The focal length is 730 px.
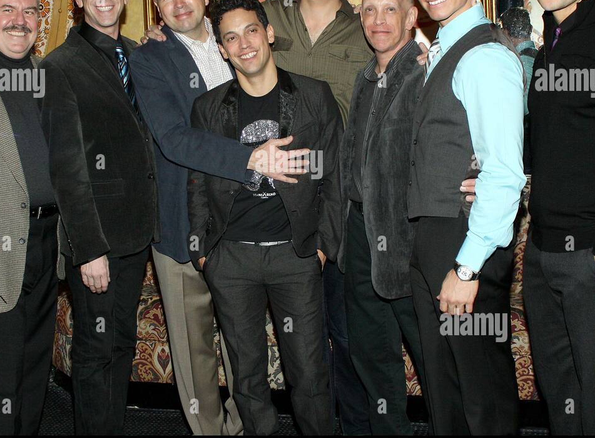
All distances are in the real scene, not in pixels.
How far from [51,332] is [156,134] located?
88 cm

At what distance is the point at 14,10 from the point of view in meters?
2.61

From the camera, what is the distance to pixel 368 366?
2.83 metres

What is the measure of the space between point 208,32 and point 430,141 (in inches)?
46.9

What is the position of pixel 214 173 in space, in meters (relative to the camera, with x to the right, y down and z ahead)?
(-0.30, -0.16, 2.62)

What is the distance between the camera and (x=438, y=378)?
7.84 ft

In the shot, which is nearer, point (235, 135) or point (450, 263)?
point (450, 263)

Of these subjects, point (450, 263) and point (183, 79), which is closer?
point (450, 263)

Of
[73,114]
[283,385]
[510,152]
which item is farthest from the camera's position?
[283,385]

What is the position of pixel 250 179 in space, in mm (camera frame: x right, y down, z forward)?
(-171, -144, 2639)

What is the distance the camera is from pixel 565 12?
2.19 metres

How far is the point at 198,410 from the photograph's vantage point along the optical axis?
3.05 m

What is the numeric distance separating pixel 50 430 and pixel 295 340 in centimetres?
161

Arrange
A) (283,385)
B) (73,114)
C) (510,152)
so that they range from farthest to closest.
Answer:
1. (283,385)
2. (73,114)
3. (510,152)

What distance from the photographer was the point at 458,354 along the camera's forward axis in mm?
2291

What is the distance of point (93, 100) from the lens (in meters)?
2.67

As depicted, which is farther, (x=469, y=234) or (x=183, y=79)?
(x=183, y=79)

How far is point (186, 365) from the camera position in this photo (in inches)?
120

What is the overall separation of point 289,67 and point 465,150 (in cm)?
103

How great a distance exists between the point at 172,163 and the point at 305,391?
1.02m

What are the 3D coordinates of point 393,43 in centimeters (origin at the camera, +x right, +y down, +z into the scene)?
(35, -63, 260)

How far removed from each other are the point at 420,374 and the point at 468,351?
17.8 inches

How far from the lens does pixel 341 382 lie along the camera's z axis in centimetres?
303
